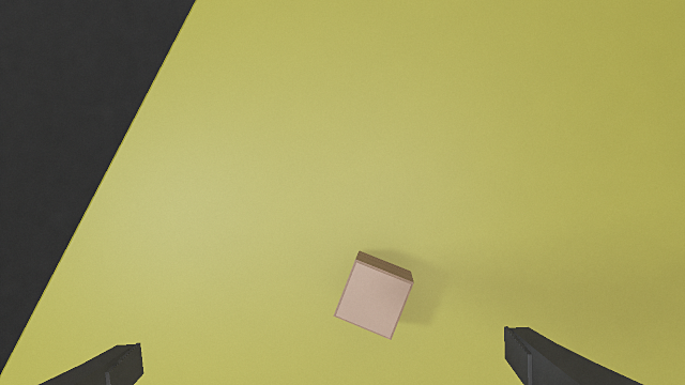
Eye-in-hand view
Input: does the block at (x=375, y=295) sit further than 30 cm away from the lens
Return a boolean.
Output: False
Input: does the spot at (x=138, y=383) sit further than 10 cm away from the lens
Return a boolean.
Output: True
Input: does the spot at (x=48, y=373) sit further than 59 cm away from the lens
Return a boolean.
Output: False
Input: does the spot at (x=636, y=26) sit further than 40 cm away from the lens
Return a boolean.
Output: False
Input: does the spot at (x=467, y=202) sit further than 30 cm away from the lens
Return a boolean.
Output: False
